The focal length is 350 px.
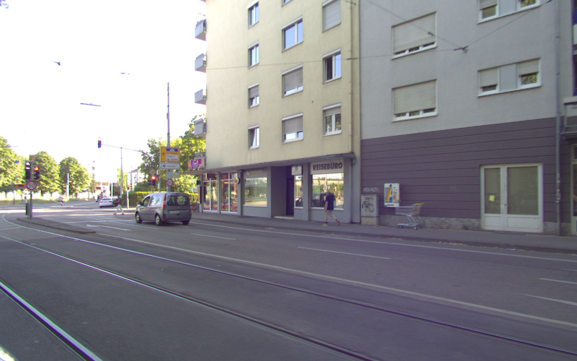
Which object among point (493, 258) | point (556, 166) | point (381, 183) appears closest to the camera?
point (493, 258)

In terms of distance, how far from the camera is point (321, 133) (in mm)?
18720

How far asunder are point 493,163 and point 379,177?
4575 mm

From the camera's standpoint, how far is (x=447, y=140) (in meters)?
14.1

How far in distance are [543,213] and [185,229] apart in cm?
1628

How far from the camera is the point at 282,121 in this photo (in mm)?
21279

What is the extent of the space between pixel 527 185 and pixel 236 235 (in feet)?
38.4

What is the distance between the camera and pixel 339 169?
58.2 feet

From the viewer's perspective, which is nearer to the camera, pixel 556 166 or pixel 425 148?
pixel 556 166

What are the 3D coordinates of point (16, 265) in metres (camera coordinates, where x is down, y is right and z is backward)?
(1.90, -6.21, -7.99)

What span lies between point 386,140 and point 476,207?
183 inches

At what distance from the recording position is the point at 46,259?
9.02m

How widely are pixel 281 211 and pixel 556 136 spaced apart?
14.6m

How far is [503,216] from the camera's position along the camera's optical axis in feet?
42.2

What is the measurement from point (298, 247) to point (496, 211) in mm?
7602

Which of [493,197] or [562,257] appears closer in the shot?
[562,257]

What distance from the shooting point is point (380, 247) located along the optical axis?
11.9 meters

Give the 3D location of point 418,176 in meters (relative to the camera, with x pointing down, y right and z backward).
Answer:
(-0.17, 5.49, -14.88)

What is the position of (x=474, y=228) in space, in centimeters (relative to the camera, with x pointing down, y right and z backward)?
(178, 708, -1339)

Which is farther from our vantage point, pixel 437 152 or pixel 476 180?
pixel 437 152

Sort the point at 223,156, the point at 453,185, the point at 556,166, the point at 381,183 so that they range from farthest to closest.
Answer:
the point at 223,156
the point at 381,183
the point at 453,185
the point at 556,166

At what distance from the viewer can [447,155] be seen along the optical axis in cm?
1415

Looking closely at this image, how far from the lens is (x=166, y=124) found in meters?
28.6
